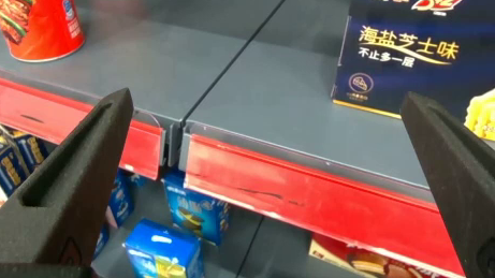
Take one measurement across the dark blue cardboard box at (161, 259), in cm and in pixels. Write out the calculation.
Real size ~ 13.1 cm
Edge pixels: (125, 247), (203, 274)
Size in the image = sqrt((203 - 125)**2 + (274 - 247)**2) = 83 px
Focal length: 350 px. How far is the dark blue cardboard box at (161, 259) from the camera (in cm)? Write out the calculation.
Depth = focal length * real size / size in the image = 350 * 13.1 / 83 = 55.2 cm
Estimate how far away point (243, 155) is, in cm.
24.0
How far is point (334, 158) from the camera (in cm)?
22.8
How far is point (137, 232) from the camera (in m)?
0.540
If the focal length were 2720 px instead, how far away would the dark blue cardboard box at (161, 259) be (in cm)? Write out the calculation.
Depth = focal length * real size / size in the image = 2720 * 13.1 / 83 = 429.3 cm
